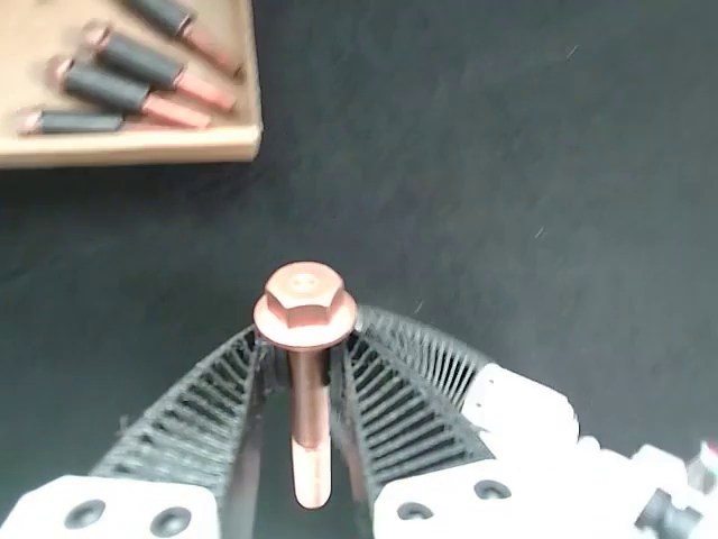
The copper bolt at 305,310 sits 0.110 m from the camera.
The surface at 202,156 has a depth from the camera of 0.244 m.
Seen from the camera, the surface at 440,430 lies at a depth of 0.091 m.
The range from the camera to the surface at 110,409 is 0.252 m.
